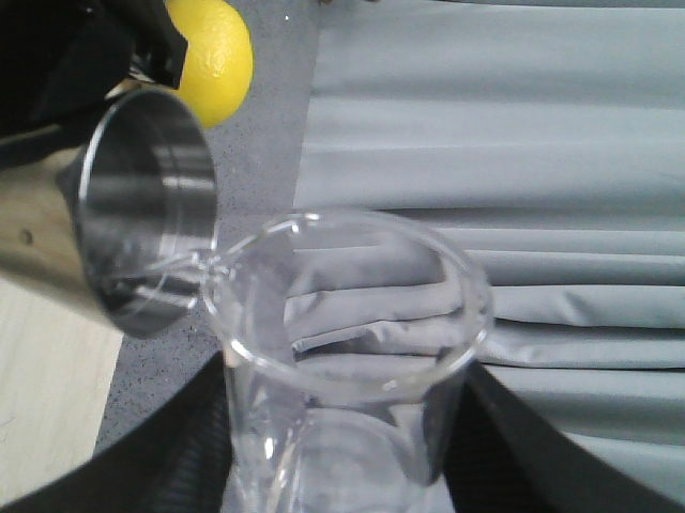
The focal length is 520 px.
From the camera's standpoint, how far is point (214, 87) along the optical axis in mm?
294

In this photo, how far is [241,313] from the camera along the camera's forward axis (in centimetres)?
8.0

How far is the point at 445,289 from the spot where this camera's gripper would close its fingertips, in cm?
3.1

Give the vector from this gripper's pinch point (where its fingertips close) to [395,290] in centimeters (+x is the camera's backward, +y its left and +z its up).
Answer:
(-0.4, -1.1, 2.1)

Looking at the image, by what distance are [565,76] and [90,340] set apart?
0.694 meters

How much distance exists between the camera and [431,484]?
0.277 ft

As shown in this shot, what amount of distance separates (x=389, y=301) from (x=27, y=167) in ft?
0.246

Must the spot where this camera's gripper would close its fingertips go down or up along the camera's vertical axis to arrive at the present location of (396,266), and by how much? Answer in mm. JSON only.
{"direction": "up", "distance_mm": 27}

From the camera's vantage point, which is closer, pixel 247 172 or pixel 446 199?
pixel 247 172

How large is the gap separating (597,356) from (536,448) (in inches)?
21.52

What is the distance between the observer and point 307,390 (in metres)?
0.061

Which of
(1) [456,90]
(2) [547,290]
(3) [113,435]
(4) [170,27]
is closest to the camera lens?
(4) [170,27]

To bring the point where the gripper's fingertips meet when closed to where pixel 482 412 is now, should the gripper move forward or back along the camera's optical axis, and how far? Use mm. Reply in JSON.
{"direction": "back", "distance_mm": 28}

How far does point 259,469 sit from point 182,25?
26.7 centimetres

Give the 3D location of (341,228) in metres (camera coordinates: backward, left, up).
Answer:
(-0.091, 0.001, 0.003)

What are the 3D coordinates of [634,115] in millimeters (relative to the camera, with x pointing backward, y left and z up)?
(-731, -398, 179)

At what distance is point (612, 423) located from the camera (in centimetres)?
55.7

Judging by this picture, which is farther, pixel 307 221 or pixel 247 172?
pixel 247 172

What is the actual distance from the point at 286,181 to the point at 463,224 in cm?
23.8

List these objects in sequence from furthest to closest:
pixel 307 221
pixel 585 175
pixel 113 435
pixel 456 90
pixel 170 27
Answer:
pixel 456 90, pixel 585 175, pixel 113 435, pixel 170 27, pixel 307 221

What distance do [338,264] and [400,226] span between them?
0.019m

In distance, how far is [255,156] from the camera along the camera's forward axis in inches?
22.05

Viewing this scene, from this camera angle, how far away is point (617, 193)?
2.130 feet

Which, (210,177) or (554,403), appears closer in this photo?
(210,177)

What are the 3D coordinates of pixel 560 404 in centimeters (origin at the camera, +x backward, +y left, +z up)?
(-55.7, -22.6, -16.8)

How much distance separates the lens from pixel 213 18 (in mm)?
296

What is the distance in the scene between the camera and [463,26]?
2.497 feet
